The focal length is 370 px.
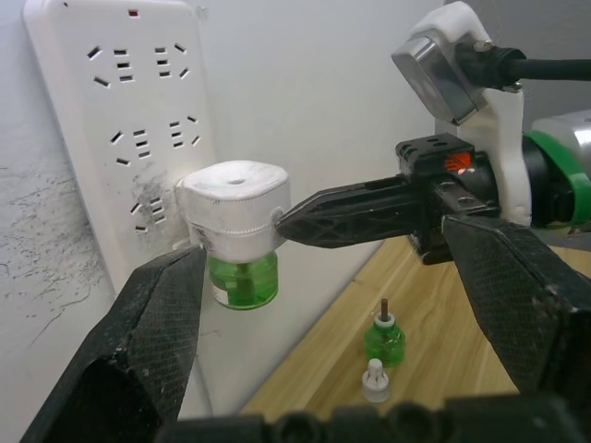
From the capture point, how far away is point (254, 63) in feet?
0.979

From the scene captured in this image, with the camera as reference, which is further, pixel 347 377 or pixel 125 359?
pixel 347 377

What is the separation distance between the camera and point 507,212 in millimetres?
167

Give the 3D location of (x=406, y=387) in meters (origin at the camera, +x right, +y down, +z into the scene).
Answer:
(0.115, 0.176, 0.379)

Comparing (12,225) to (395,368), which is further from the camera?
(395,368)

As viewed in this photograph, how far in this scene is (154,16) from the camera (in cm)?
18.9

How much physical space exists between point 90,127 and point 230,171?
0.078 m

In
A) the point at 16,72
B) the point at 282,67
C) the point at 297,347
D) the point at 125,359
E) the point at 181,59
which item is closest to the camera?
the point at 125,359

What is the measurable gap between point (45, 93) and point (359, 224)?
169 mm

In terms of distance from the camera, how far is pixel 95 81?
0.574 feet

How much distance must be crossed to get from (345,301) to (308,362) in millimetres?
125

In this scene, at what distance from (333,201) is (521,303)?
124 millimetres

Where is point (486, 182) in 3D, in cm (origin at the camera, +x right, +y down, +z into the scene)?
(8.9, -1.8, 16.9)

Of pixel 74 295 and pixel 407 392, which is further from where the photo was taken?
pixel 407 392

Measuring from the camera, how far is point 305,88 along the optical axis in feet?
1.206

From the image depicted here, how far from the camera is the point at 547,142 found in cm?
17.5

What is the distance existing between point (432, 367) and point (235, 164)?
323 mm

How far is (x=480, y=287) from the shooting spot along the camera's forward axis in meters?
0.086

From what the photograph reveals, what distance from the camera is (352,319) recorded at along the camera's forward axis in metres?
0.482

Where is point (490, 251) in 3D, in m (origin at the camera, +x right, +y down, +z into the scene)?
(0.043, 0.007, 0.080)

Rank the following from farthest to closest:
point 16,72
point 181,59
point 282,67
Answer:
point 282,67 > point 181,59 > point 16,72

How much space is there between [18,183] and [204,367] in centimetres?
22.0

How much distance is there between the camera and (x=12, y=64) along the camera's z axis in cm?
16.3
